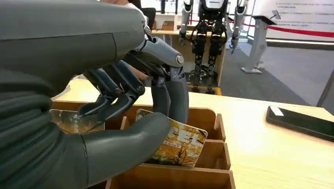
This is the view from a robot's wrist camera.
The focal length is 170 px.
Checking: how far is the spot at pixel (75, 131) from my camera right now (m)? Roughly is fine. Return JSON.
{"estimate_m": 0.15}

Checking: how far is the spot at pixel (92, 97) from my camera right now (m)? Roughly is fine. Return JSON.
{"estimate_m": 0.48}

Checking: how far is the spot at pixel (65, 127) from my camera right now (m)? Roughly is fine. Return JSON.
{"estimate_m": 0.15}

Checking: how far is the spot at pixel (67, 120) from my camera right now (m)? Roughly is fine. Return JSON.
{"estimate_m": 0.15}

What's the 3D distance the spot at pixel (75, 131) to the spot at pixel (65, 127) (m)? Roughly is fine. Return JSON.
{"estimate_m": 0.01}

